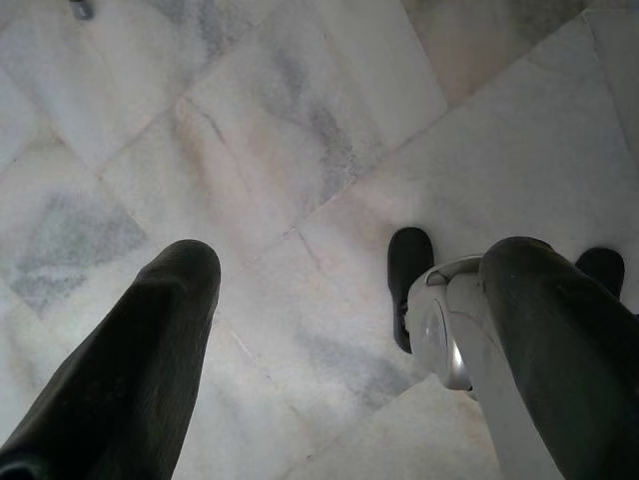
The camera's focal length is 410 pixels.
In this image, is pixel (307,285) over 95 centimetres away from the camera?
no

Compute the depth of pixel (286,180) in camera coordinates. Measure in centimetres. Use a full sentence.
The depth of pixel (286,180) is 61.4 centimetres.

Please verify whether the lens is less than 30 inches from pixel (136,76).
yes

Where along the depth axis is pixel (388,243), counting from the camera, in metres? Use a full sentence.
Pixel (388,243) lies at roughly 0.609 metres from the camera.

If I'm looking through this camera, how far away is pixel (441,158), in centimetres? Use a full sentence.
Relative to the camera, pixel (441,158) sits at a depth of 59.0 centimetres.

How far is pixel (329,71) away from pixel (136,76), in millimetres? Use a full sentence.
The 3D distance between pixel (329,71) and pixel (136,76) comes to 296 millimetres.

